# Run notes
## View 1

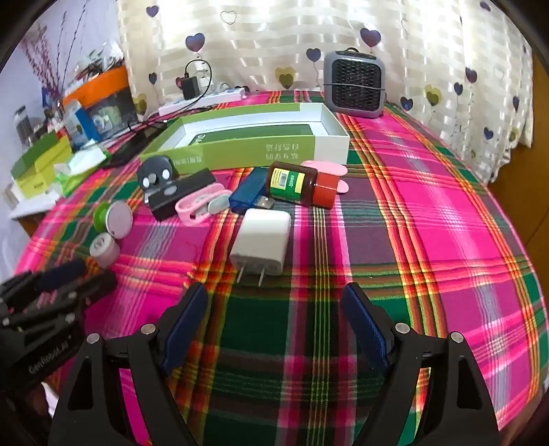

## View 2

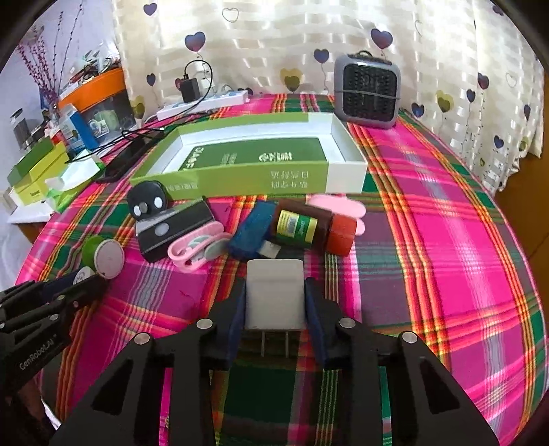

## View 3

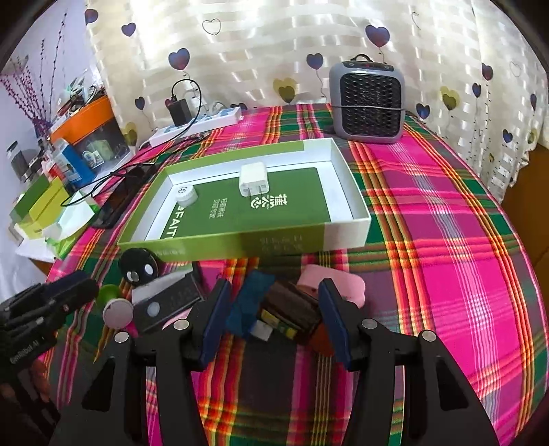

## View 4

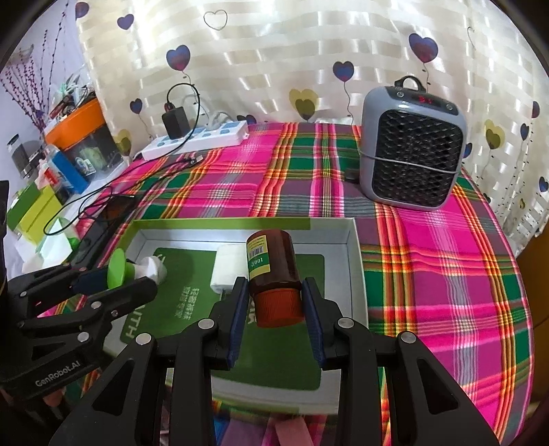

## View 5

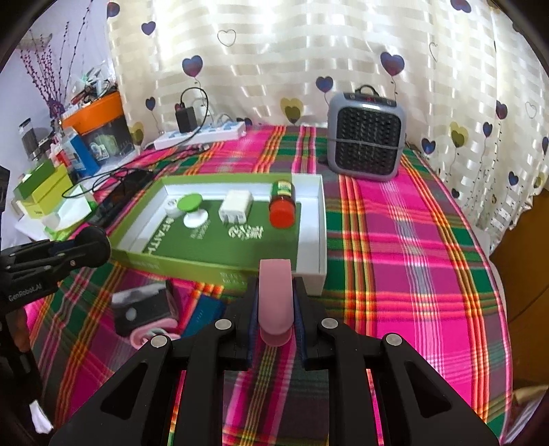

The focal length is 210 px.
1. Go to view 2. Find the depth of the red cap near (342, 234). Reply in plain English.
The distance between the camera and the red cap near (342, 234) comes out to 130 mm.
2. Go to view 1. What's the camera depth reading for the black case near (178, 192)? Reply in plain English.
The distance between the camera and the black case near (178, 192) comes out to 169 mm.
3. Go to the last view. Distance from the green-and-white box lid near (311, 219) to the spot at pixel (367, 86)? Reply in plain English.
The actual distance between the spot at pixel (367, 86) and the green-and-white box lid near (311, 219) is close to 402 mm.
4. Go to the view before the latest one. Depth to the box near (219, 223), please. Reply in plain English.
From the look of it, the box near (219, 223) is 193 mm from the camera.
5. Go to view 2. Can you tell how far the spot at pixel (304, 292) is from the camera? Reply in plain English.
The depth at the spot at pixel (304, 292) is 108 mm.
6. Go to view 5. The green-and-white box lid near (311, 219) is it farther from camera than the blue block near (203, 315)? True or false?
true
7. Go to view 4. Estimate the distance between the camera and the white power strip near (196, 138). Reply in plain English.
Relative to the camera, the white power strip near (196, 138) sits at a depth of 377 mm.
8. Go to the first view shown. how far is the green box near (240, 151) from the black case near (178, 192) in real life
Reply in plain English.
The segment joining the black case near (178, 192) and the green box near (240, 151) has a length of 78 mm.
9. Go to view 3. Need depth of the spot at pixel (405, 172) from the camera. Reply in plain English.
From the look of it, the spot at pixel (405, 172) is 232 mm from the camera.
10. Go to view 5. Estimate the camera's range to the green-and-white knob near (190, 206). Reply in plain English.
From the lens, the green-and-white knob near (190, 206) is about 233 mm away.
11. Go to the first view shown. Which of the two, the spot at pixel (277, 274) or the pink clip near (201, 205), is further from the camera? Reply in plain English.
Of the spot at pixel (277, 274) and the pink clip near (201, 205), the more distant from the viewpoint is the pink clip near (201, 205).
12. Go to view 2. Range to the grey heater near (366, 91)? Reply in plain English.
The camera is separated from the grey heater near (366, 91) by 265 mm.
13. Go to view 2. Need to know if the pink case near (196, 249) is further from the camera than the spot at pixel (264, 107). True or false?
false
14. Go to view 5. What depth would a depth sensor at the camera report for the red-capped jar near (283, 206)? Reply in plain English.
Relative to the camera, the red-capped jar near (283, 206) sits at a depth of 224 mm.
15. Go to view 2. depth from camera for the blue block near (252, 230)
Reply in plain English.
From where the picture was taken, the blue block near (252, 230) is about 153 mm away.
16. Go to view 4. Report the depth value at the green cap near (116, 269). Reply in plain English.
The green cap near (116, 269) appears at a camera distance of 116 mm.
